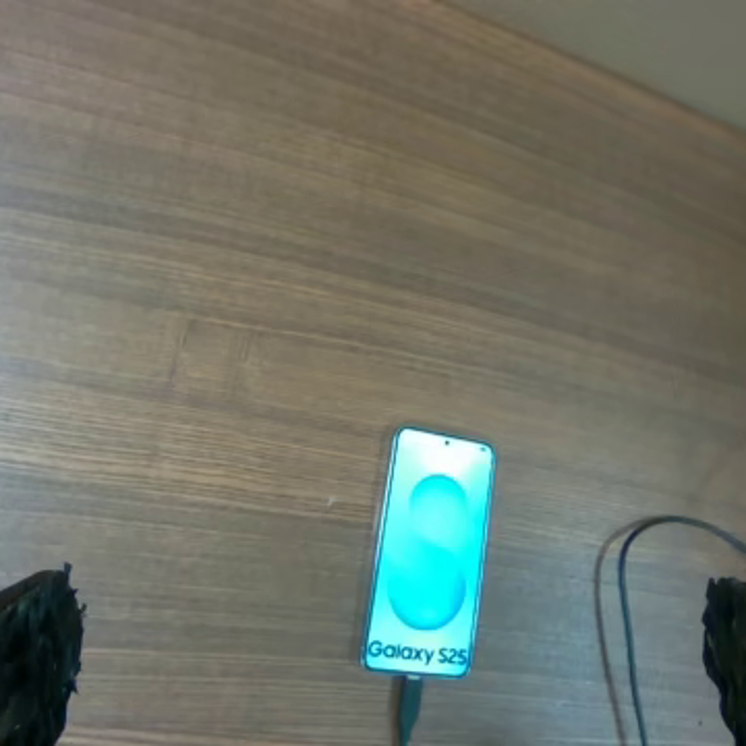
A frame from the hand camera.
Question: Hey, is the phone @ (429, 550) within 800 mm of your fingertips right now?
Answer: Yes

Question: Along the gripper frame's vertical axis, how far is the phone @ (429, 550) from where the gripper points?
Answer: 209 mm down

